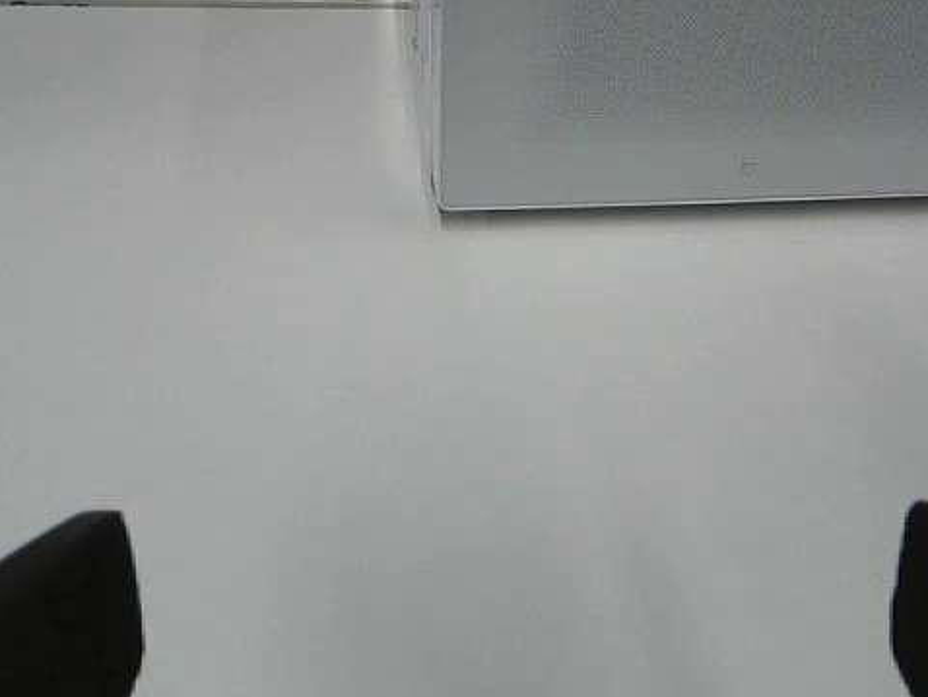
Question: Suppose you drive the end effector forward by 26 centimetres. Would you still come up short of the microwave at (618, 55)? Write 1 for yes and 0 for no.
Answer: 1

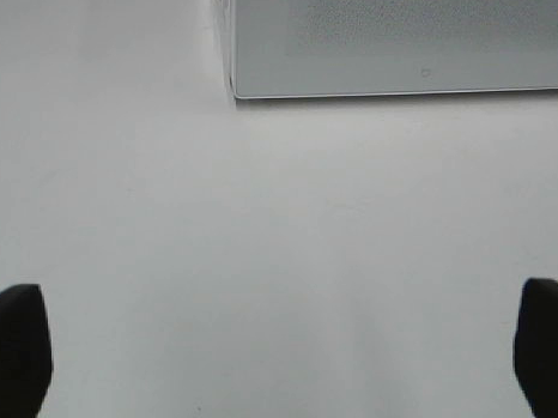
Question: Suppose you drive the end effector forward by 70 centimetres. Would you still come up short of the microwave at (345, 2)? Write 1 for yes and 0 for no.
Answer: 0

